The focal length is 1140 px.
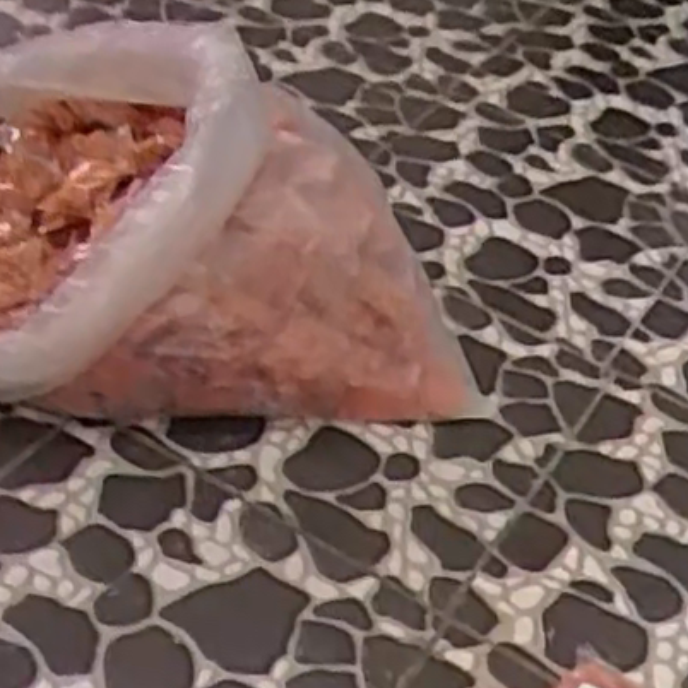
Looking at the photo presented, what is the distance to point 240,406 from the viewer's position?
3.320 ft

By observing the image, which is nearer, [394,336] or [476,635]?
[476,635]

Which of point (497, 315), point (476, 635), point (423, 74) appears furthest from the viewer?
point (423, 74)

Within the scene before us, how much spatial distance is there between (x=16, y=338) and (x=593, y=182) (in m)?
0.72

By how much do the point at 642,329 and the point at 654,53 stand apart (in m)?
0.54

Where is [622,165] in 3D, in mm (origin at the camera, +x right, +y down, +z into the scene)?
(339, -217, 1430)

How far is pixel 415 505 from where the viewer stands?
100.9 centimetres

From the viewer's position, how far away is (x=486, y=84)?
4.757ft

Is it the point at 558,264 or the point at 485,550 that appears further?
the point at 558,264

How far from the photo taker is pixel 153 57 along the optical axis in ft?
3.48

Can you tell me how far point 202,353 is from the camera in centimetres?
97.8

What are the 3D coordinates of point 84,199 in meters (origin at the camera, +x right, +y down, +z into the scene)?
(-0.232, -0.129, 1.021)

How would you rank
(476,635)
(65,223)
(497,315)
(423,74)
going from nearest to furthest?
(476,635)
(65,223)
(497,315)
(423,74)

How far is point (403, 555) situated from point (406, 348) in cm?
19.9

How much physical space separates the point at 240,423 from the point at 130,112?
1.091ft

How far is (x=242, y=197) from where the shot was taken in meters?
1.00

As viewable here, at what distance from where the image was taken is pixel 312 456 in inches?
40.61

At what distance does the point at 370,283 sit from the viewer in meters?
1.05

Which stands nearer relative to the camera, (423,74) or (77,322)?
(77,322)

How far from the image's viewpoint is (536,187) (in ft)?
4.46

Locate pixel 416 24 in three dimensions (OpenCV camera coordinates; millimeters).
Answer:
(91, -402, 1484)

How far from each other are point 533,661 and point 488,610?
0.190 ft

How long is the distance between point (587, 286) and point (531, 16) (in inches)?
19.19
